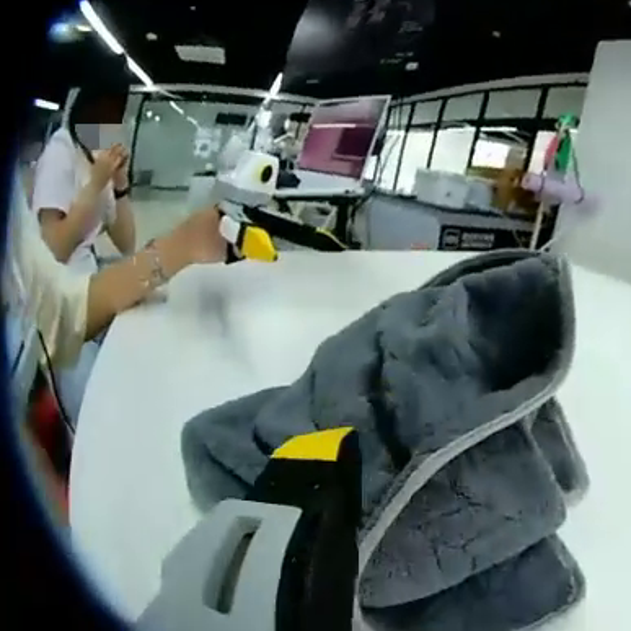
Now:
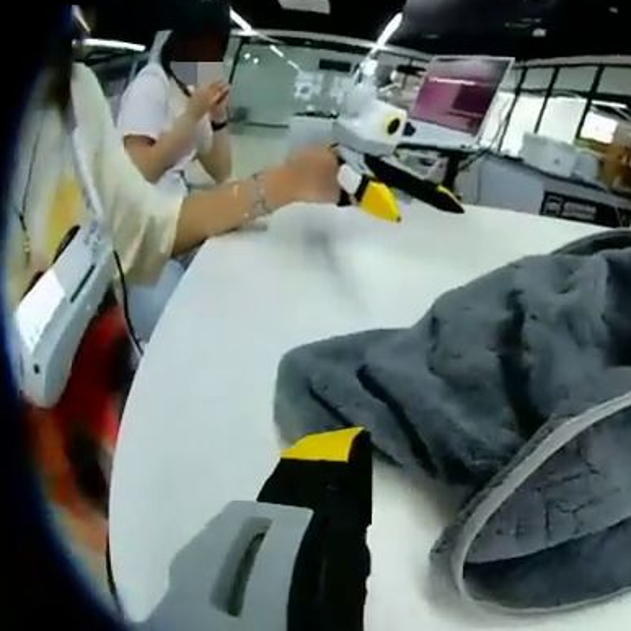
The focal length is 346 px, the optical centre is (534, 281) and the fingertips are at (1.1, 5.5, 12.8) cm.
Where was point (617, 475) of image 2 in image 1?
[504, 503]
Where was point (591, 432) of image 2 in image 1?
[462, 464]
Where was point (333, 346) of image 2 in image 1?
[227, 411]
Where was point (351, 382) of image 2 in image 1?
[244, 444]
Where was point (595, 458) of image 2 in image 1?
[474, 490]
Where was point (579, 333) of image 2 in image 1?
[445, 365]
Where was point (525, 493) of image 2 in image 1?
[405, 533]
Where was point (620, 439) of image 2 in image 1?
[502, 466]
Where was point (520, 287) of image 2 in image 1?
[383, 328]
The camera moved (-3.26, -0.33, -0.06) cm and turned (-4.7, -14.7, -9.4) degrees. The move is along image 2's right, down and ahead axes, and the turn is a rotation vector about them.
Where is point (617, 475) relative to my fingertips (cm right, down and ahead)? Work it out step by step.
In image 1: (504, 503)
Lens distortion: too large to triangulate
Depth ≈ 14.1 cm
Right of the camera ≈ 3.9 cm
Down from the camera ≈ 9.1 cm
Offset = (right, down, depth) − fingertips = (3.9, 9.1, 14.1) − (1.1, 5.5, 12.8) = (2.8, 3.6, 1.3) cm
If I closed now, would that point be between the fingertips? no
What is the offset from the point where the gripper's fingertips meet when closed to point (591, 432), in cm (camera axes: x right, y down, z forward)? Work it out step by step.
In image 1: (462, 464)
Lens distortion: too large to triangulate
Depth ≈ 14.5 cm
Right of the camera ≈ 2.6 cm
Down from the camera ≈ 6.9 cm
Offset = (right, down, depth) − fingertips = (2.6, 6.9, 14.5) − (1.1, 5.5, 12.8) = (1.5, 1.4, 1.7) cm
If I closed now, would that point be between the fingertips? no
